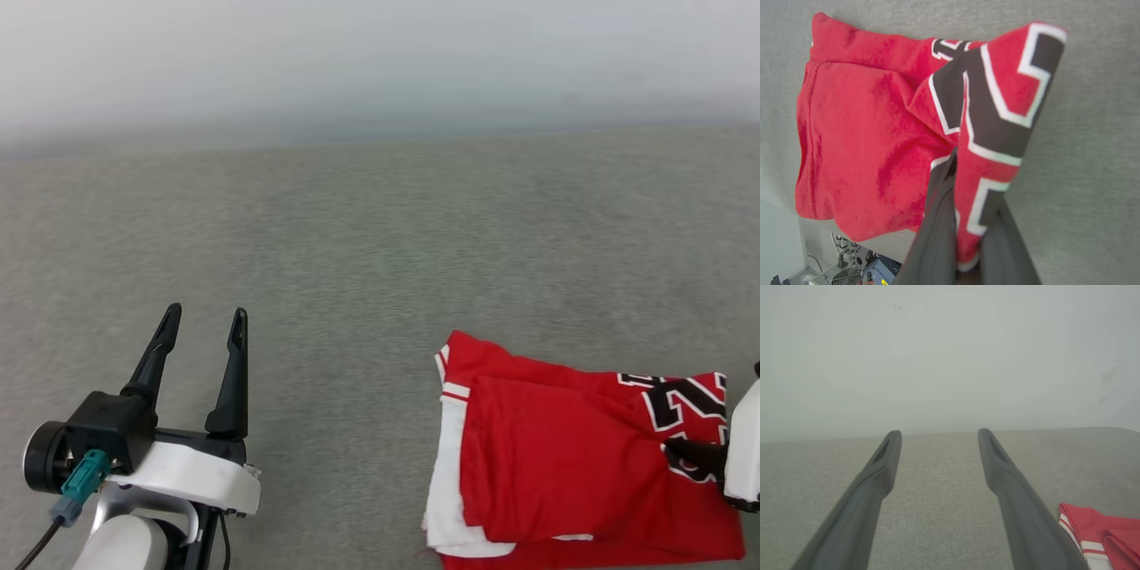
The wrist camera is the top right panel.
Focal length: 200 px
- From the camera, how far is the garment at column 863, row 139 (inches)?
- 5.2 inches
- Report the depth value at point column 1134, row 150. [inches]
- 3.6 inches
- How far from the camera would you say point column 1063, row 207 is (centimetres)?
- 11.4 centimetres
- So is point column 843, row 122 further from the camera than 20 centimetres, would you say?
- No
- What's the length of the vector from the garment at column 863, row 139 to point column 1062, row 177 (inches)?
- 5.1 inches
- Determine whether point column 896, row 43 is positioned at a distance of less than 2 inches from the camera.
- No
